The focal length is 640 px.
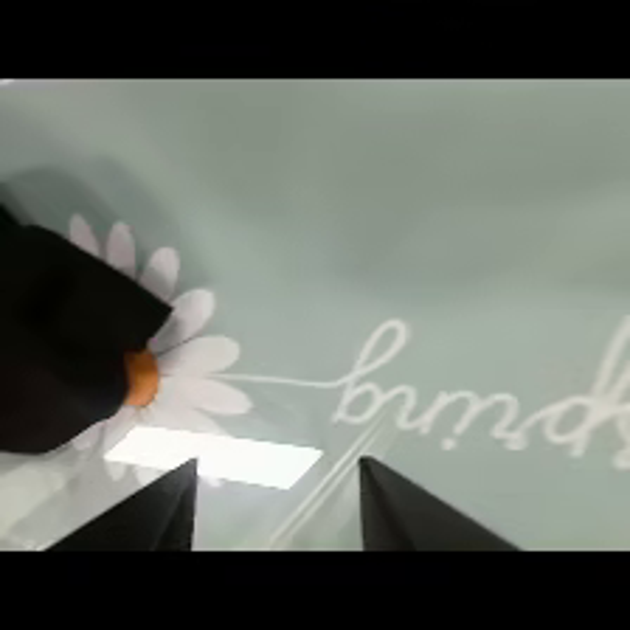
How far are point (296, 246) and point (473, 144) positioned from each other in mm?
62

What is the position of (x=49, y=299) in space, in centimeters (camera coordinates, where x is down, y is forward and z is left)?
(-2.0, 24.9, 8.7)

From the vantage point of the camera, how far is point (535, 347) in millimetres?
180

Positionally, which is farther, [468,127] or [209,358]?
[209,358]

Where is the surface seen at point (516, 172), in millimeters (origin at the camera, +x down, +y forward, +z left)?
(-46, 166, -62)

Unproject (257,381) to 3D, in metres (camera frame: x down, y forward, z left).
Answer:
(0.012, 0.239, 0.006)

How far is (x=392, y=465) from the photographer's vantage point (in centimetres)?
22.2

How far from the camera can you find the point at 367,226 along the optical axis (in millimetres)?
192

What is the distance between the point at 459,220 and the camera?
0.18 metres

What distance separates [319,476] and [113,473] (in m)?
0.12

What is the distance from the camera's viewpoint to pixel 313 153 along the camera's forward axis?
0.632ft

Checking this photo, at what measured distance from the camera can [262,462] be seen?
10.07 inches

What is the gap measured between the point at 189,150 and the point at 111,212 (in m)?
0.05

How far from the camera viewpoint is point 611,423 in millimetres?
177

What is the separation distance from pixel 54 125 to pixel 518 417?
19.3cm

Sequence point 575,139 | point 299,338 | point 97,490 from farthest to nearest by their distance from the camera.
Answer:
point 97,490, point 299,338, point 575,139

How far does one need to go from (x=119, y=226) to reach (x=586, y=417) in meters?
0.17

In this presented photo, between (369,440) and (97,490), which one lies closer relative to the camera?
(369,440)

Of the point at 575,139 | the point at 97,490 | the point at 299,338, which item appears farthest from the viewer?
the point at 97,490

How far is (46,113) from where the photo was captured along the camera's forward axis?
0.24m

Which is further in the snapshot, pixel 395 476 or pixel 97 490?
pixel 97 490

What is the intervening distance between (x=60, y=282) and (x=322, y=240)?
10.9 centimetres

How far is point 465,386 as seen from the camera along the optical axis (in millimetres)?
196
